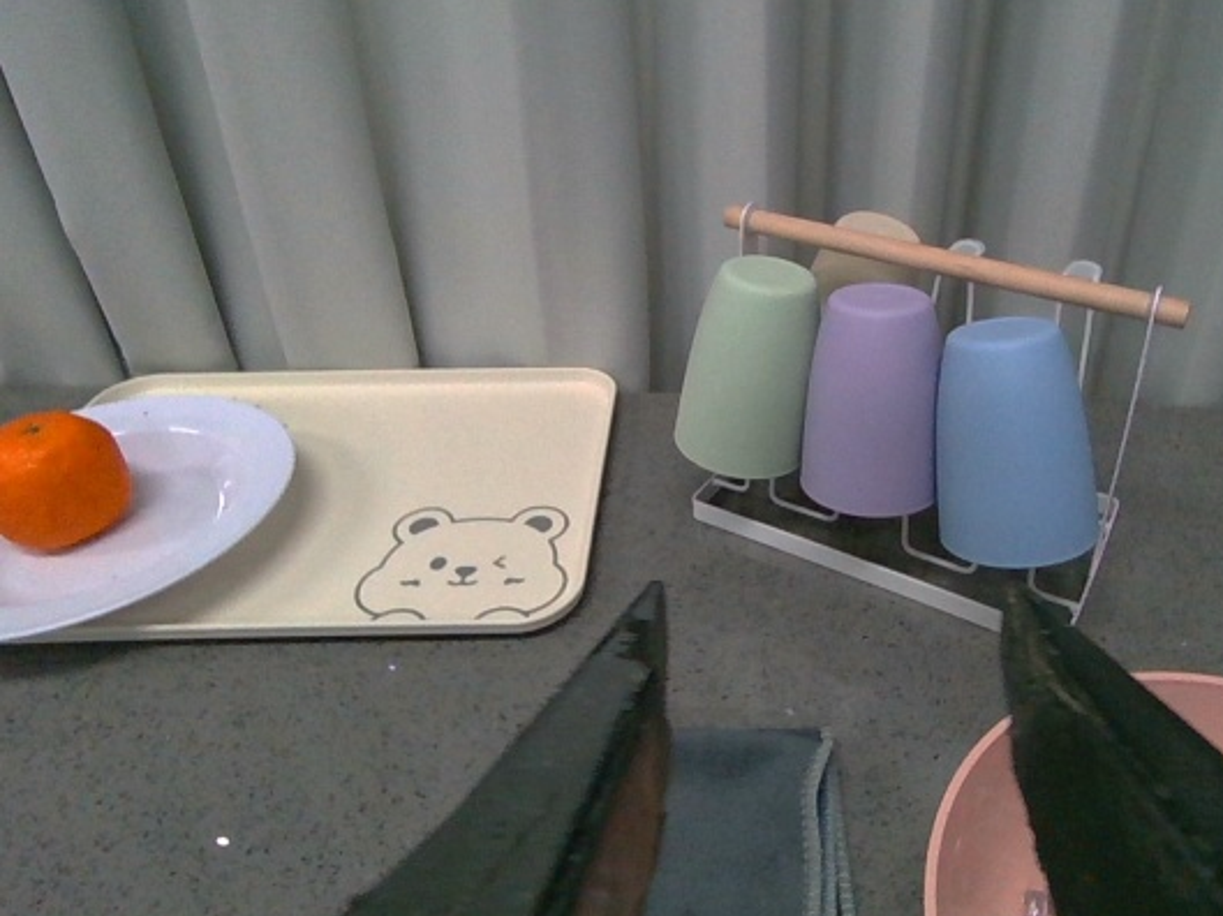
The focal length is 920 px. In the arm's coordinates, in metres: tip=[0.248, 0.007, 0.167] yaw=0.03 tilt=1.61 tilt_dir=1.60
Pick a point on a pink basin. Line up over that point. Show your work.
Pink basin: at (986, 850)
Spot straight below the gripper: below the image
Gap right in the image ≈ 0.072 m
Gap up in the image ≈ 0.127 m
Image right, in the arm's axes = (cos(yaw), sin(yaw)) = (cos(0.03), sin(0.03)) = (1.000, 0.030)
Image up, in the arm's axes = (-sin(yaw), cos(yaw)) = (-0.030, 1.000)
Move = gap right × image right + gap up × image up = 0.072 × (1.000, 0.030) + 0.127 × (-0.030, 1.000) = (0.068, 0.129) m
Target = tip + move = (0.248, 0.007) + (0.068, 0.129) = (0.316, 0.136) m
Length of the move = √(0.068² + 0.129²) = 0.146 m
Lined up already (within 0.02 m)? 0.146 ≥ 0.02, so no
